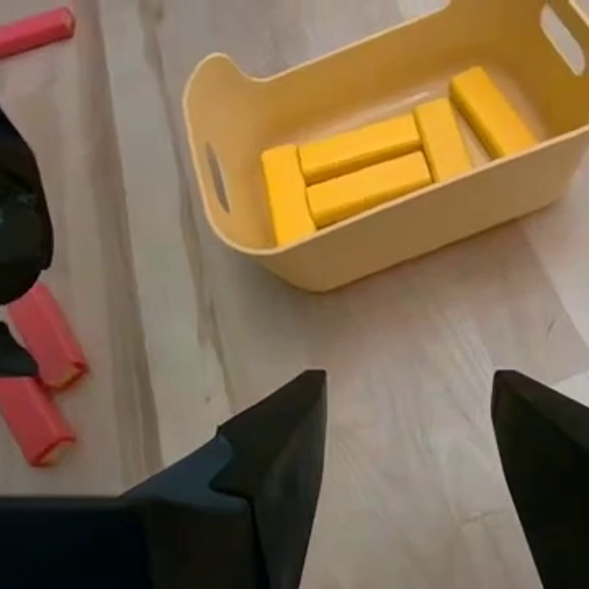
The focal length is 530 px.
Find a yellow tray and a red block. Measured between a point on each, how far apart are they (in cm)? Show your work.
Yellow tray: pixel (385, 74), depth ≈ 33.2 cm
Red block: pixel (40, 427), depth ≈ 29.6 cm
Gap across the image ≈ 29.1 cm
Depth gap = 33.2 - 29.6 = 3.6 cm
Distance = √(gap across the image² + depth gap²) = √(29.1² + 3.6²) = 29.3 cm
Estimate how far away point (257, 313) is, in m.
0.312
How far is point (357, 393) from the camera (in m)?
0.281
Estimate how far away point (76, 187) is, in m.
0.384
